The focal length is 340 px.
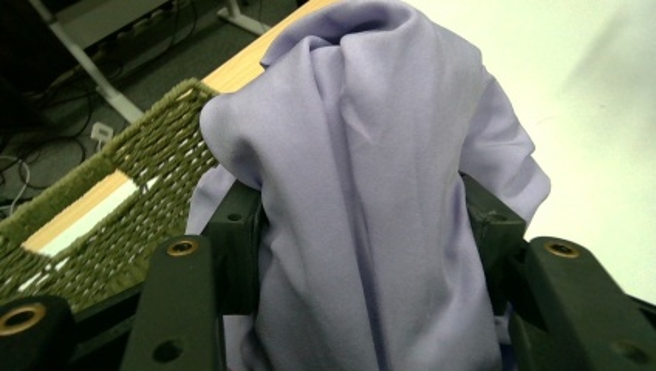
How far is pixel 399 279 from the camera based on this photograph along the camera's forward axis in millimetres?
71

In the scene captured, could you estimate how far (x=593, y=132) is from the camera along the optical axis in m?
0.341

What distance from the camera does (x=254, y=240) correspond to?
0.080 metres

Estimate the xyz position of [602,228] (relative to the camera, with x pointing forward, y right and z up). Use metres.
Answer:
(0.283, 0.233, -0.036)

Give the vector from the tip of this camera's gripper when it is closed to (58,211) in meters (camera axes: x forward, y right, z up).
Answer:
(0.124, -0.202, -0.011)

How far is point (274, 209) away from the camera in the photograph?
8.0 centimetres

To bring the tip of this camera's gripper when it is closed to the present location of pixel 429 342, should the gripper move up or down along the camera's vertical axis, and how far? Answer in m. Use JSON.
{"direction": "down", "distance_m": 0.027}

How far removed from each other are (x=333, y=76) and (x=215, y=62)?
1.778 meters

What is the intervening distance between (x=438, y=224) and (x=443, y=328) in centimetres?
2.3

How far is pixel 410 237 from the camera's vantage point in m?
0.072

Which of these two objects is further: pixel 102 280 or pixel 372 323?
pixel 102 280

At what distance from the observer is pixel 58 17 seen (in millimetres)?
1232

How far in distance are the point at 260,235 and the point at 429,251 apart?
1.59 inches

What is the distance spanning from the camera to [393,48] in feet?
0.249

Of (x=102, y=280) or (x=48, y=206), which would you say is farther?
(x=102, y=280)

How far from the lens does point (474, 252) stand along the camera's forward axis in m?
0.077

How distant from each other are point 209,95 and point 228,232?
0.226 m

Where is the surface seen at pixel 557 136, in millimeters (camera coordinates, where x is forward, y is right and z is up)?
(343, 236, 50)

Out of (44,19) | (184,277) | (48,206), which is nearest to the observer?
(184,277)

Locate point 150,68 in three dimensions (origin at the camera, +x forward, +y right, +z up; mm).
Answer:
(1698, -903, 596)

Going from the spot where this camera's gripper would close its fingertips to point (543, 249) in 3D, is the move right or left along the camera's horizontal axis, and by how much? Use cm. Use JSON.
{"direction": "right", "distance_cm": 3.5}

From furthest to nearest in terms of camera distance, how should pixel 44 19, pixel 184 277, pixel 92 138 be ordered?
pixel 92 138
pixel 44 19
pixel 184 277

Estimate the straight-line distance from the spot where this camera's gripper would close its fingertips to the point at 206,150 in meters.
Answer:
0.251

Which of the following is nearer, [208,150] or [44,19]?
[208,150]

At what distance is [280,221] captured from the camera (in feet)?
0.259

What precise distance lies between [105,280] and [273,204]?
0.303 m

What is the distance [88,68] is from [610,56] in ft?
5.594
